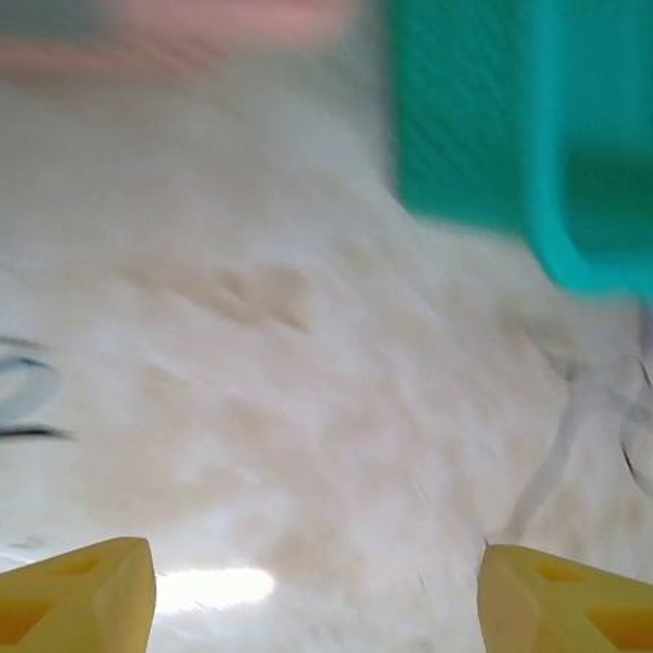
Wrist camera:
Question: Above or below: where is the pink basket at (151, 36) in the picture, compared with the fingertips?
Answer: above

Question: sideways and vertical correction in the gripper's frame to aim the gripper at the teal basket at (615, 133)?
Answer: right: 181 millimetres / up: 42 millimetres

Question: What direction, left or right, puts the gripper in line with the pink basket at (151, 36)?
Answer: left

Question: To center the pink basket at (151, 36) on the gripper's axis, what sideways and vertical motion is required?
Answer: left: 61 millimetres / up: 85 millimetres

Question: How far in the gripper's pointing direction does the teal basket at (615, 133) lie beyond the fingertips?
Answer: 307 millimetres

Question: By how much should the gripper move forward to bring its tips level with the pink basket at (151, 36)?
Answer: 168 millimetres

